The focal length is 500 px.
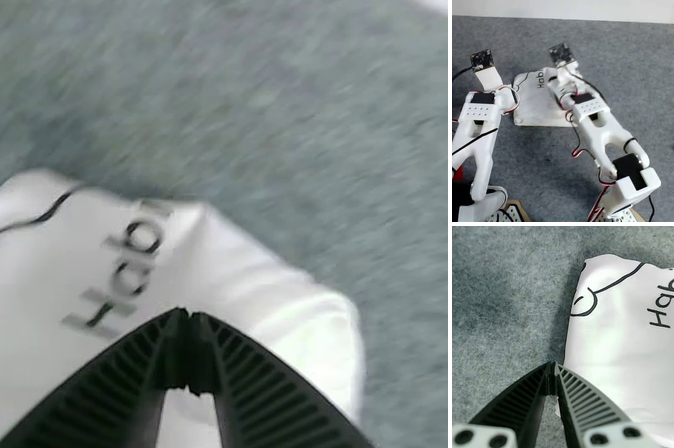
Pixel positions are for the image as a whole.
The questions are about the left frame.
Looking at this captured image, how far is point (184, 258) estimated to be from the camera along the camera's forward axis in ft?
0.55

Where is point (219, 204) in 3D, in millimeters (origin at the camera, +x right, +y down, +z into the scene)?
(-2, -8, 217)

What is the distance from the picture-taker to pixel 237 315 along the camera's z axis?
0.523ft

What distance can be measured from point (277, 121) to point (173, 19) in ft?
0.27

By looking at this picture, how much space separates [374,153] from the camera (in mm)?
233

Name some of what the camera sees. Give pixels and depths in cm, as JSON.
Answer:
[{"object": "white shirt", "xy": [33, 296], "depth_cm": 16.3}]

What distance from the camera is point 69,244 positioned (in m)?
0.17

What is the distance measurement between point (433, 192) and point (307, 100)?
7.5 centimetres

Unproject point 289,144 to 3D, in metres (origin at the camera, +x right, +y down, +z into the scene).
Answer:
(0.031, -0.037, 0.233)

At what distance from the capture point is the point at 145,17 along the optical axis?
0.869ft

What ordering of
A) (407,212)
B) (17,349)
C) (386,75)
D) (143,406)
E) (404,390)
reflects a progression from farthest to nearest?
(386,75), (407,212), (404,390), (17,349), (143,406)

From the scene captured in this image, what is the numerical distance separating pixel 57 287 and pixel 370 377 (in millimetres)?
117

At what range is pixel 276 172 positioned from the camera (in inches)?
8.88

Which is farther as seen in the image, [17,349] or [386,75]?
[386,75]

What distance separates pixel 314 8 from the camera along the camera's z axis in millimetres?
274

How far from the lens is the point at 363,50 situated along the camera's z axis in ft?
0.86

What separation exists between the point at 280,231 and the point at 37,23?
16.4 centimetres

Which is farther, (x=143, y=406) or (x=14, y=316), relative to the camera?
(x=14, y=316)
